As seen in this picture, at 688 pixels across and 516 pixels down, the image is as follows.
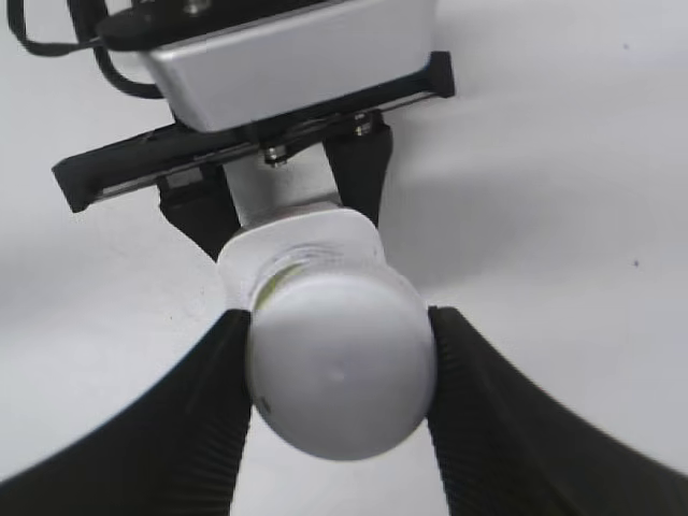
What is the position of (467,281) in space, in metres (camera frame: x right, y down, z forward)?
(0.062, 0.022, 0.273)

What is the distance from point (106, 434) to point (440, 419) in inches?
2.45

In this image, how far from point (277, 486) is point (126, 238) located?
15.2cm

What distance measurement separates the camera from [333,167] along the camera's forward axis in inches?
8.78

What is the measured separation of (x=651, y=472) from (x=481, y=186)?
0.712 ft

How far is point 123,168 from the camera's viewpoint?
20.0 cm

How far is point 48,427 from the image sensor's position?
0.907 ft

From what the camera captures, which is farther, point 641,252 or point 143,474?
point 641,252

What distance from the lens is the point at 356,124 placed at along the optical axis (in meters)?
0.210

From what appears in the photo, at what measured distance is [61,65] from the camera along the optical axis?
26.4cm

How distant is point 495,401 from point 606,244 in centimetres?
22.3

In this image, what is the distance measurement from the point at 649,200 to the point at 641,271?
36 millimetres

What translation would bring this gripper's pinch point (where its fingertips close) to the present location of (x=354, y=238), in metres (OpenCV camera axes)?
(0.004, -0.026, 0.065)

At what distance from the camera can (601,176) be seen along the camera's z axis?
10.61 inches

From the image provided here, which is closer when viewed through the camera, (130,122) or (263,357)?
(263,357)

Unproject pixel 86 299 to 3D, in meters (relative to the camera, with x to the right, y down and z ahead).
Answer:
(-0.133, 0.031, 0.272)

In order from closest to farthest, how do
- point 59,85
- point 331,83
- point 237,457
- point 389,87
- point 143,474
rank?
point 143,474
point 237,457
point 331,83
point 389,87
point 59,85

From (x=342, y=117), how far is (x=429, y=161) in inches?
2.98

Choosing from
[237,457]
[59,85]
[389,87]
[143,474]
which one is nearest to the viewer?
[143,474]

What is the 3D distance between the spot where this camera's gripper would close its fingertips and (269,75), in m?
0.066

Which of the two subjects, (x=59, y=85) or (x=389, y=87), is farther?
(x=59, y=85)

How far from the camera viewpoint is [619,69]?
0.871 feet

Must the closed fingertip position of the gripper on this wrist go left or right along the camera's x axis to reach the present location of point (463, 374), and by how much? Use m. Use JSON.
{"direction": "right", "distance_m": 0.021}

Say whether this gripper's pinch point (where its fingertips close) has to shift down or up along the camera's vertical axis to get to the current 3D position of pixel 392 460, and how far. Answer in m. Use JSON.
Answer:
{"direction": "down", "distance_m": 0.092}

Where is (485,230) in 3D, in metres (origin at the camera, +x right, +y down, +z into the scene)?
(0.071, -0.004, 0.271)

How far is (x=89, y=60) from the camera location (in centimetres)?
26.4

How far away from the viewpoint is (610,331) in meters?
0.276
